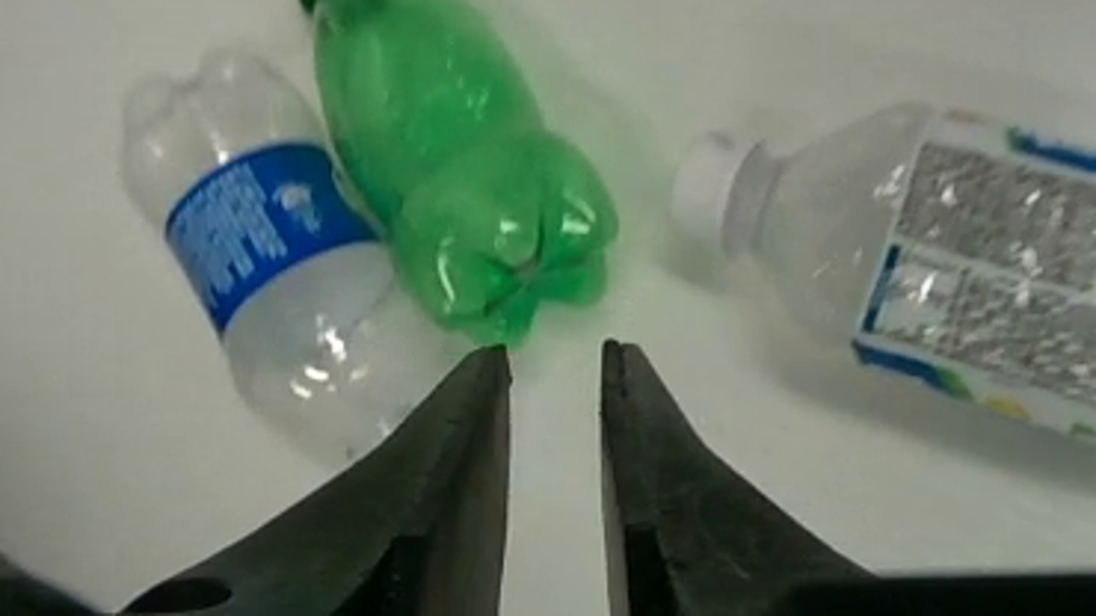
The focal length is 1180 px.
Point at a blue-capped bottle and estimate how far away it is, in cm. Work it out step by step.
Pixel: (229, 173)
Edge pixels: (200, 297), (352, 205)
Size in the image = √((352 - 200)² + (297 - 205)²) = 178 px
Actual size ≈ 5.0 cm
Distance = focal length × actual size / size in the image = 1180 × 5.0 / 178 = 33.1 cm
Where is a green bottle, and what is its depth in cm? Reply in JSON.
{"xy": [493, 211], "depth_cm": 29.8}
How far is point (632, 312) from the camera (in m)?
0.348
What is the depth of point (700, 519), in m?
0.089
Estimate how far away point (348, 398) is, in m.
0.335
